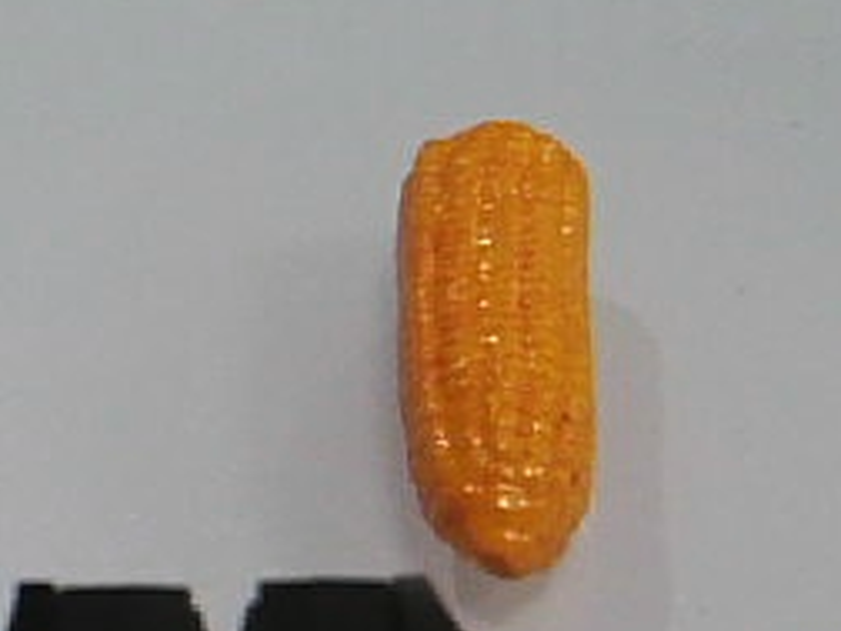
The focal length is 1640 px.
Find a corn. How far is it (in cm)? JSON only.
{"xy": [502, 345], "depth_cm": 33.9}
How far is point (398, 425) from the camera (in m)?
0.378
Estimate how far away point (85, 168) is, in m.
0.497
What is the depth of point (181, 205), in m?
0.471
